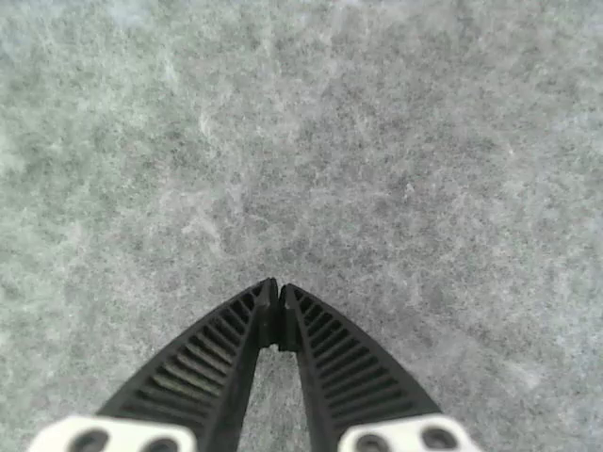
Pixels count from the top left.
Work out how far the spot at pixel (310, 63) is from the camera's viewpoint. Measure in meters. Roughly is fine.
0.14 meters.
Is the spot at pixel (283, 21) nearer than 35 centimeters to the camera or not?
Yes.
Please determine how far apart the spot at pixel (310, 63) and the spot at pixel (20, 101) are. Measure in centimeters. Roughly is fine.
10 centimeters.
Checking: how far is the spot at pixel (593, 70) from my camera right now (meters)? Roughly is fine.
0.14 meters.
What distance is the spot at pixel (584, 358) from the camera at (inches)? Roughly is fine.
5 inches.
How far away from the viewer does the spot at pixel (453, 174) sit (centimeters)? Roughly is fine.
14 centimeters.
